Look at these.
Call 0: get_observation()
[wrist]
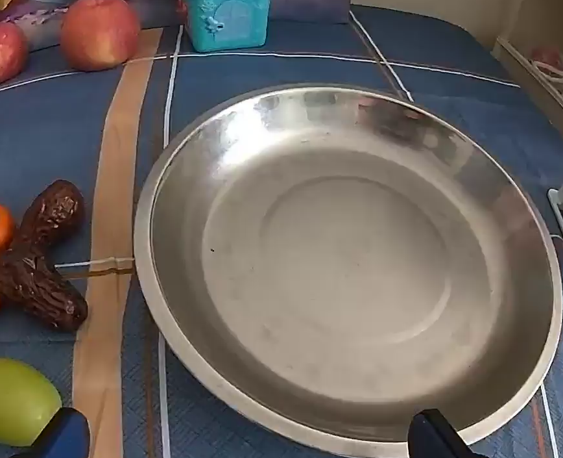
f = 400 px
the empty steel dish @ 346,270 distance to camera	20.6 cm
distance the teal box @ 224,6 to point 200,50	5.1 cm
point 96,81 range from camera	29.9 cm
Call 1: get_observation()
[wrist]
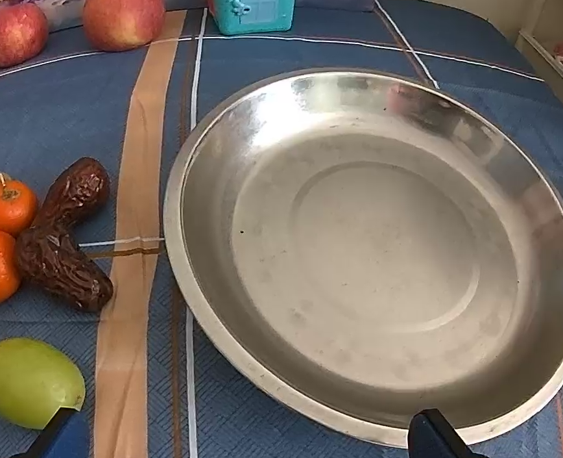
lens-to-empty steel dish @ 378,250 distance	20.4 cm
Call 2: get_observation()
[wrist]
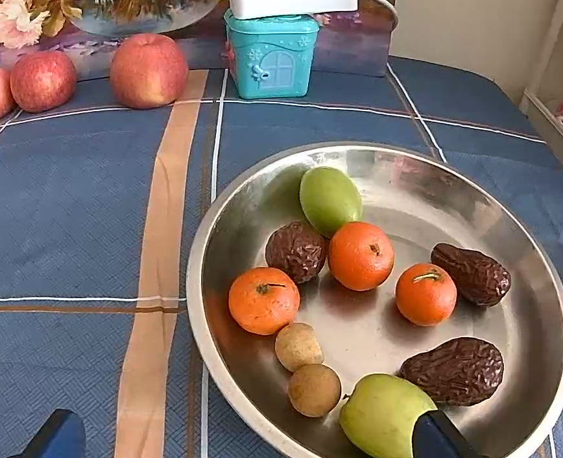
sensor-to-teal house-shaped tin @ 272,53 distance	33.7 cm
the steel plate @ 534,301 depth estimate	21.5 cm
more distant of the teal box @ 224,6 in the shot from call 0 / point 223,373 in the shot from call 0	The teal box @ 224,6 in the shot from call 0
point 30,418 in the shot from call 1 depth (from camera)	12.2 cm
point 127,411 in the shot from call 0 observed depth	15.1 cm
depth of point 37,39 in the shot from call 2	36.2 cm
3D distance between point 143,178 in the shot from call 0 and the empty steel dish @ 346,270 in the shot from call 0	13.1 cm
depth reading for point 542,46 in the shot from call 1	42.4 cm
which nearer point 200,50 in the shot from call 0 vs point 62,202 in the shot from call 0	Point 62,202 in the shot from call 0
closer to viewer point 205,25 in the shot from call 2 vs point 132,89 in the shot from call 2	Point 132,89 in the shot from call 2
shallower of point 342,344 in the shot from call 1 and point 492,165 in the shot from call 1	Point 342,344 in the shot from call 1
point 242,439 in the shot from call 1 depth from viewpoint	14.4 cm
